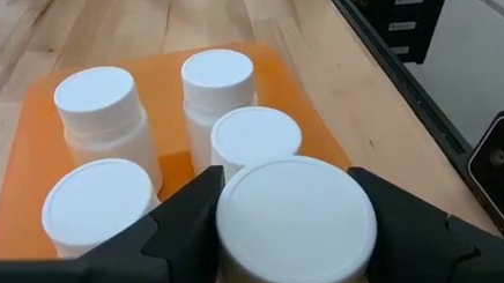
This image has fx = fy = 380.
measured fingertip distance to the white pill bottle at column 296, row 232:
0.03 metres
